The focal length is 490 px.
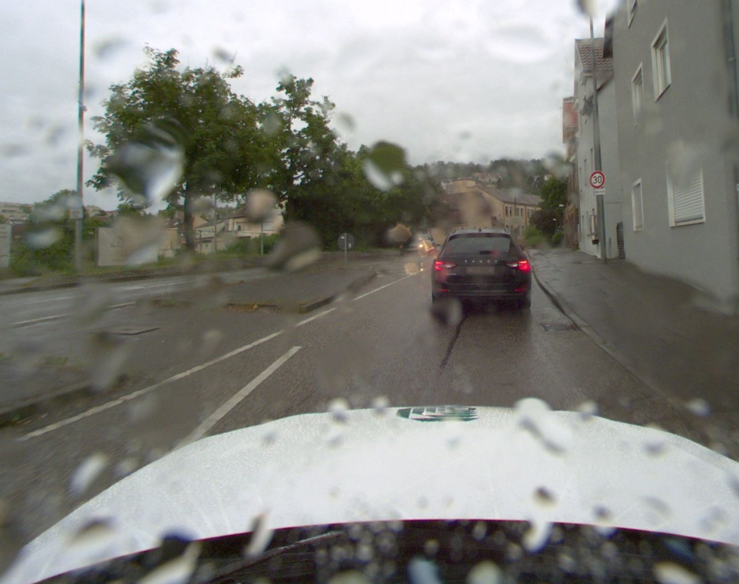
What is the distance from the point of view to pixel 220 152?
59.0ft

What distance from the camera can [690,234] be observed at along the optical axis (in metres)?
8.17

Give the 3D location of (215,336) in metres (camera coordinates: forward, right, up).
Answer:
(7.15, -2.04, -0.55)

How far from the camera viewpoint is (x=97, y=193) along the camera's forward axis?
52.2ft

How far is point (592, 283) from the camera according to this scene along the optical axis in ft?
34.0

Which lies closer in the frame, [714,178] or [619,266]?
[714,178]

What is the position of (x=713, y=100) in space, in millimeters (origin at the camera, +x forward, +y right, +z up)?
(6504, 5170, 2804)

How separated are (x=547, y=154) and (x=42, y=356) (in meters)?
14.7

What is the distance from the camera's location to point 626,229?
14627 millimetres

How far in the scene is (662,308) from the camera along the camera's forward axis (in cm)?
742

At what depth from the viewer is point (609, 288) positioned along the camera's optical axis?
941cm

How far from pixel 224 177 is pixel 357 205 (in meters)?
14.5

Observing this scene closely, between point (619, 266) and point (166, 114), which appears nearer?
point (619, 266)

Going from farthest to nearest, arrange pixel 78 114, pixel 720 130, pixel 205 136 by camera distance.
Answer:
pixel 205 136 → pixel 78 114 → pixel 720 130

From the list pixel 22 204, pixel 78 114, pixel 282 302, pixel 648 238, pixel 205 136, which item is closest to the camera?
pixel 282 302

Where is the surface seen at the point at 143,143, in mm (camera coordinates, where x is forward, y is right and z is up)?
(17208, -7582, 5047)

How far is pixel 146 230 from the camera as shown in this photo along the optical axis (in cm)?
2604

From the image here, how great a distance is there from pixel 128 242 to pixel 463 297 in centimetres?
2170

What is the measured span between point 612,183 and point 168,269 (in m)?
17.0

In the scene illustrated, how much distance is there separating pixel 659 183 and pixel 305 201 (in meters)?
23.0

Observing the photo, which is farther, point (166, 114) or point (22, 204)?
point (22, 204)

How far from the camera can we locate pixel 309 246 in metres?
30.2

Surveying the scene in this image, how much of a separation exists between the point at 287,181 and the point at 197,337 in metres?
23.2
